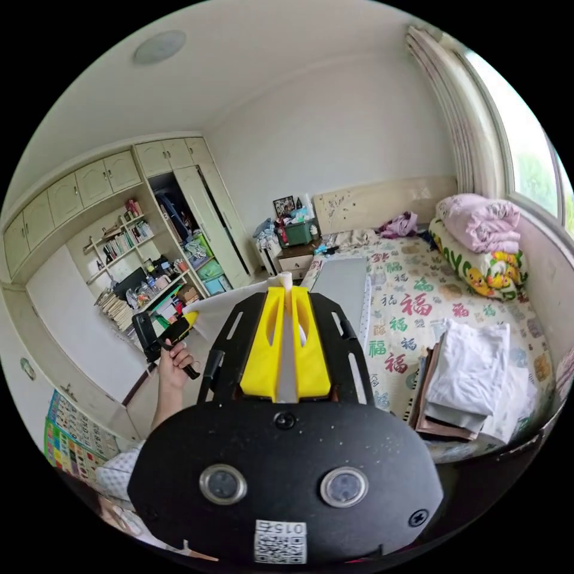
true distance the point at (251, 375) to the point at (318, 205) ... 2.59 meters.
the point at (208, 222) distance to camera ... 2.42 meters.
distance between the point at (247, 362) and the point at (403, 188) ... 2.59 meters.
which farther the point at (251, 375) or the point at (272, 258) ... The point at (272, 258).
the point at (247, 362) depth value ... 0.07 meters.
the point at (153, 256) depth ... 2.13 meters.
